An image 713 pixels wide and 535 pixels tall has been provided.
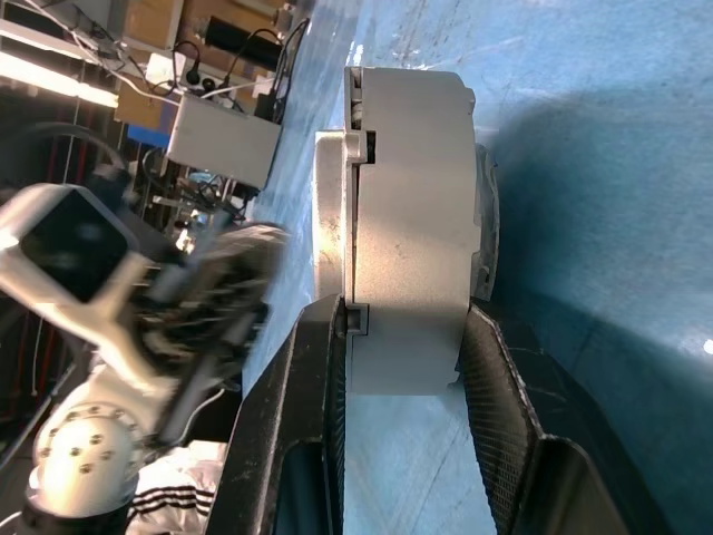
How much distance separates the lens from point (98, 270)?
0.186m

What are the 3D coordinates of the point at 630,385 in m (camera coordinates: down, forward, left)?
(0.022, 0.084, -0.054)

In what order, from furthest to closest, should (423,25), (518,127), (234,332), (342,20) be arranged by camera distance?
(342,20), (423,25), (234,332), (518,127)

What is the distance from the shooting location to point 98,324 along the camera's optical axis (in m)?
0.187

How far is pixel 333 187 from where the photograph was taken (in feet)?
0.330

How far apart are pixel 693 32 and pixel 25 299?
23.2 cm

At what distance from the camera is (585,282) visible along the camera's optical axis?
98 mm

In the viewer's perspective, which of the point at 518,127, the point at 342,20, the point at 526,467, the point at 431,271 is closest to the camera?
the point at 526,467

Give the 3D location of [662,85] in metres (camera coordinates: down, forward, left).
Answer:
(-0.040, 0.093, -0.067)

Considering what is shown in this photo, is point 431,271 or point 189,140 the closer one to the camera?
point 431,271

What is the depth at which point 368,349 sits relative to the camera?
94 millimetres

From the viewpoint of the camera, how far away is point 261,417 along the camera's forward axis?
2.57 inches

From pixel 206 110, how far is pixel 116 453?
0.534 m

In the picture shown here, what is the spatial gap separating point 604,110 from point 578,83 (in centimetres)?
1.6

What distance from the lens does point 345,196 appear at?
0.291ft

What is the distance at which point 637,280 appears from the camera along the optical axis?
0.286 feet

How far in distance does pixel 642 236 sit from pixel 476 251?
0.115 ft

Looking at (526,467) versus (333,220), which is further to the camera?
(333,220)

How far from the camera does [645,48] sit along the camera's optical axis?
0.099m

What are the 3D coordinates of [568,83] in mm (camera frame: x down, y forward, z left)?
(-52, 120, -60)

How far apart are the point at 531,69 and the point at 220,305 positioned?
147 millimetres

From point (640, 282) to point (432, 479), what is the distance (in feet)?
0.266
